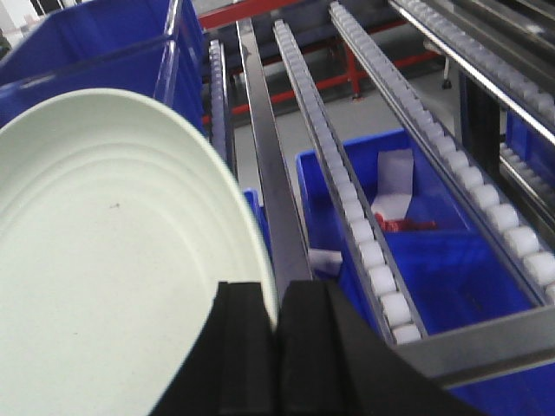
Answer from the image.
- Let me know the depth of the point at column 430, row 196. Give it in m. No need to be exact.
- around 1.19m
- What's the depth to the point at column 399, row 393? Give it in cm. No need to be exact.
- around 7cm
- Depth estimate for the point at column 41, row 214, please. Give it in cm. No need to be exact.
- around 21cm
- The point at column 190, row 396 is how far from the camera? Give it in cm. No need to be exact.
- around 7cm
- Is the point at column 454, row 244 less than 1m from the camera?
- yes
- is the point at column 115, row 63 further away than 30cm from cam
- yes
